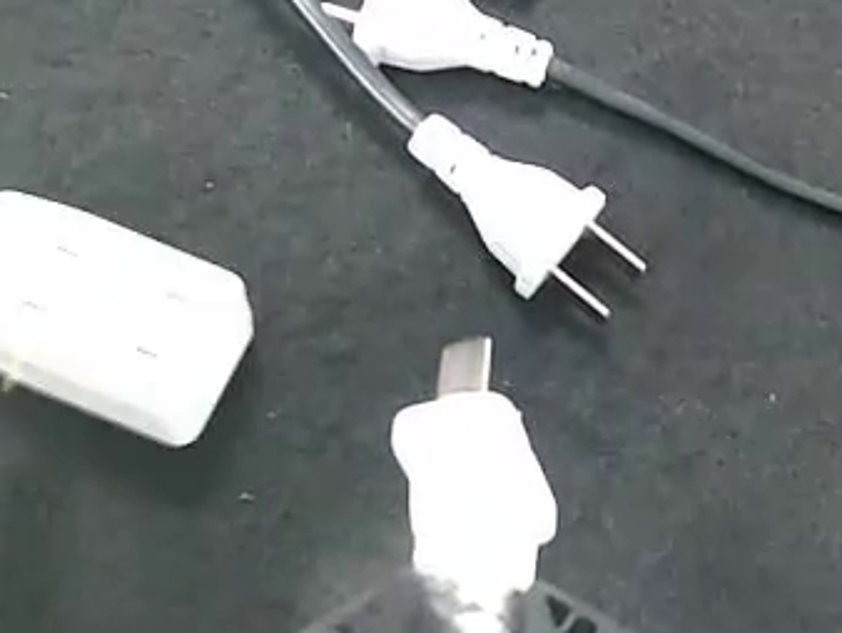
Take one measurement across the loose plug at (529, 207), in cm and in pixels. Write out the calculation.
Actual span ≈ 2.0 cm
Edges: (484, 242), (565, 180)
Span in the image = √((565 − 484)² + (242 − 180)²) = 102 px
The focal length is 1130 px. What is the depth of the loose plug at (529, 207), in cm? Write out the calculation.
Distance from the camera = focal length × actual span ÷ span in the image = 1130 × 2.0 ÷ 102 = 22.2 cm
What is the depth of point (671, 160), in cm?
23.9
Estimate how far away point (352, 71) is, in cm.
22.4
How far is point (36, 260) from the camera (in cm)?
19.1
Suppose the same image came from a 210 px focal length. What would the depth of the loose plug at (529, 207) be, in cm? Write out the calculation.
Distance from the camera = focal length × actual span ÷ span in the image = 210 × 2.0 ÷ 102 = 4.1 cm
